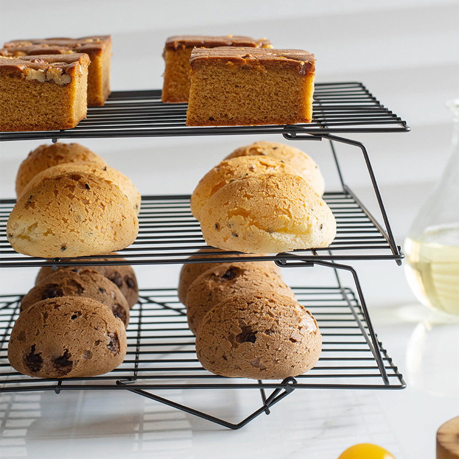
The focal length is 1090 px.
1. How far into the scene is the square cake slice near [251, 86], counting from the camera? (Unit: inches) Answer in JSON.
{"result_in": 26.1}
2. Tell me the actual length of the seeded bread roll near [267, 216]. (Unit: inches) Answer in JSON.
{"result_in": 3.2}
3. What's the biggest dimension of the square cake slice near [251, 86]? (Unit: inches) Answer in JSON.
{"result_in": 2.9}
